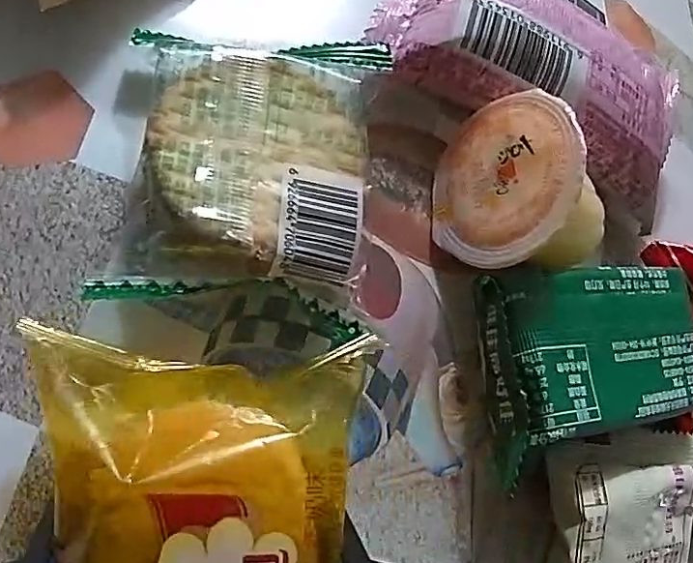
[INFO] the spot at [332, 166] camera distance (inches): 5.2
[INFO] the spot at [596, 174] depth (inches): 6.8
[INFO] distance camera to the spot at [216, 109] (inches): 4.9
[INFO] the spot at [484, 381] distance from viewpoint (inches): 6.0
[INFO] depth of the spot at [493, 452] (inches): 5.9
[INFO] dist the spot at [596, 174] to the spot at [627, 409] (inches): 2.9
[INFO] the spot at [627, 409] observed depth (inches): 5.4
